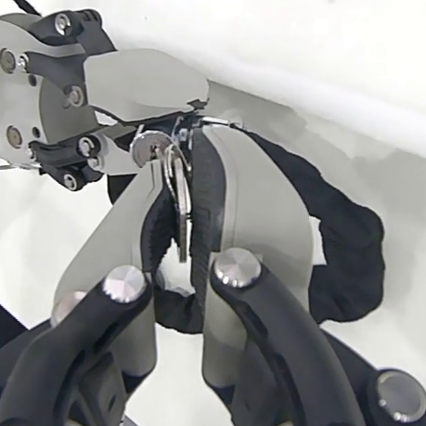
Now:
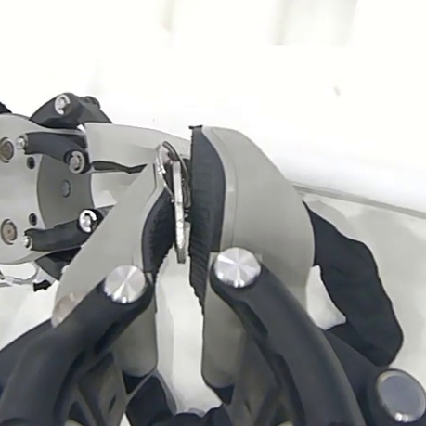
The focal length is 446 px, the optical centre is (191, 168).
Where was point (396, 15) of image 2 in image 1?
out of view
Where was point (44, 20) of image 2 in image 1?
out of view
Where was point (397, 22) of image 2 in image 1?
out of view
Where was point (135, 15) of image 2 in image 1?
out of view
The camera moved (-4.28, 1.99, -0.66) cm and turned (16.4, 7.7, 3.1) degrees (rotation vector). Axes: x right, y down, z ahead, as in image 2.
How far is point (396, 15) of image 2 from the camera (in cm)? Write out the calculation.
Match in image 1: out of view, so can't triangulate
Estimated depth ≈ 21.8 cm
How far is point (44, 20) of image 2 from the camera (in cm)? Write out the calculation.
Match in image 1: out of view, so can't triangulate
Estimated depth ≈ 39.9 cm
